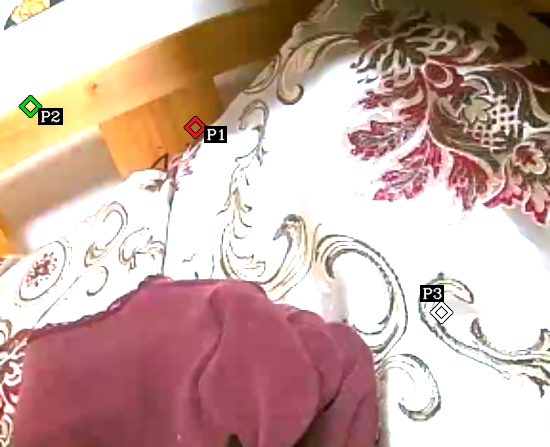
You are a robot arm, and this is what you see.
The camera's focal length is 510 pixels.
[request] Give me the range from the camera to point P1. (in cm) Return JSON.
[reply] {"answer_cm": 48.8}
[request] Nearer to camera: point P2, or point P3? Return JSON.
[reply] {"answer": "point P3"}
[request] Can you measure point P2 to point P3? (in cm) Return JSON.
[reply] {"answer_cm": 42.1}
